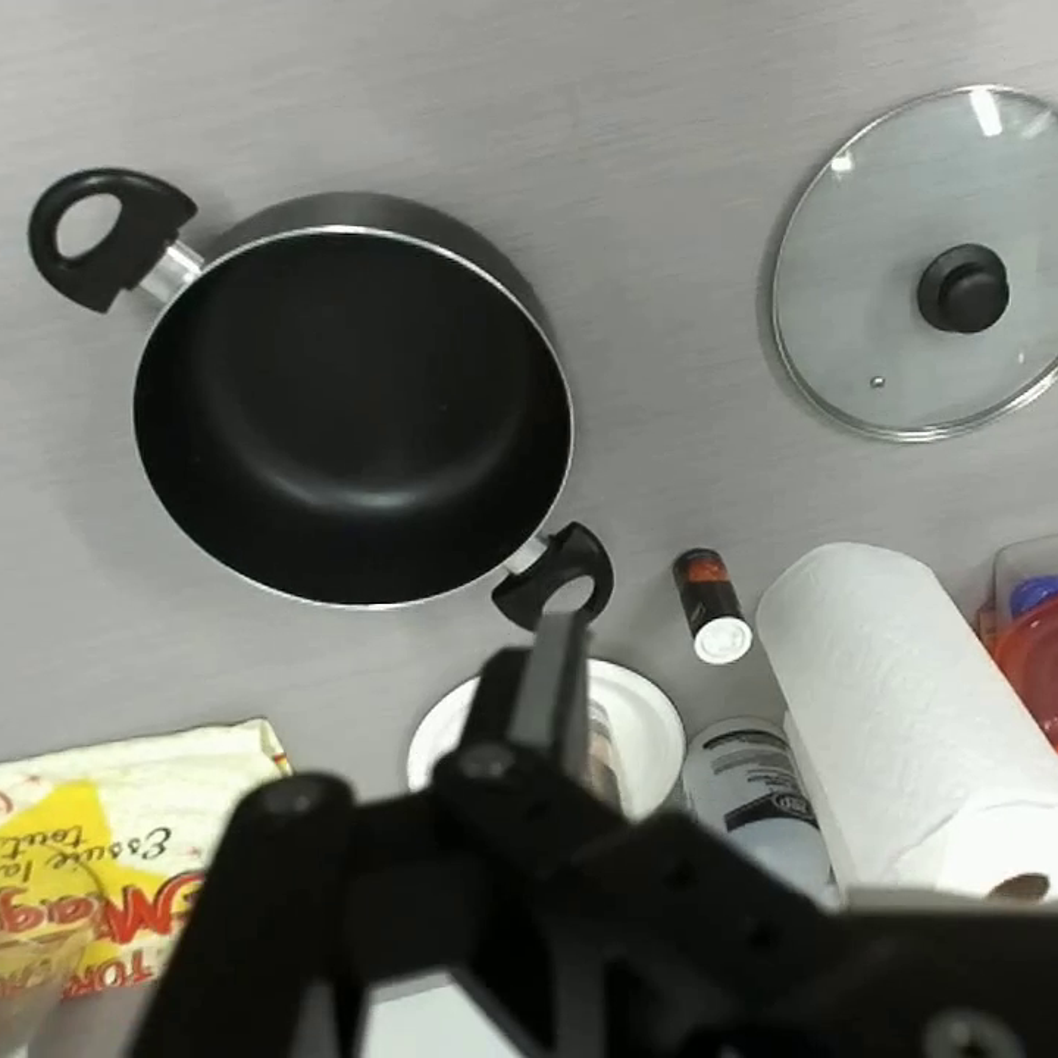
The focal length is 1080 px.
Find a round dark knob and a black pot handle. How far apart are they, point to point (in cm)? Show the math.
Round dark knob: pixel (964, 276), depth ≈ 68.8 cm
Black pot handle: pixel (90, 276), depth ≈ 54.0 cm
Offset across the image ≈ 47.8 cm
Depth offset = 68.8 − 54.0 = 14.8 cm
Distance = √(offset across the image² + depth offset²) = √(47.8² + 14.8²) = 50.0 cm
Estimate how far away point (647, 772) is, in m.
0.947
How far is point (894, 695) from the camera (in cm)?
71.2
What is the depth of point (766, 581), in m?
0.860
